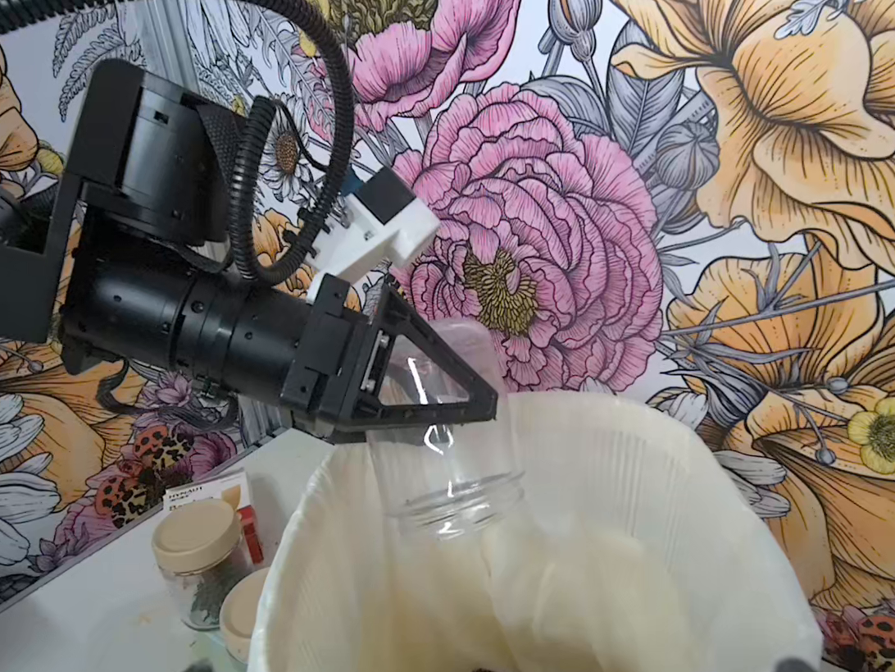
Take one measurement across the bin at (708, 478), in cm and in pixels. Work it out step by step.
Real span ~ 24.5 cm
Edge pixels: (260, 615), (813, 615)
Apparent span = 813 - 260 = 553 px
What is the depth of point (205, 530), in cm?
56.9
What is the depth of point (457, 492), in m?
0.30
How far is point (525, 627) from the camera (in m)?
0.47
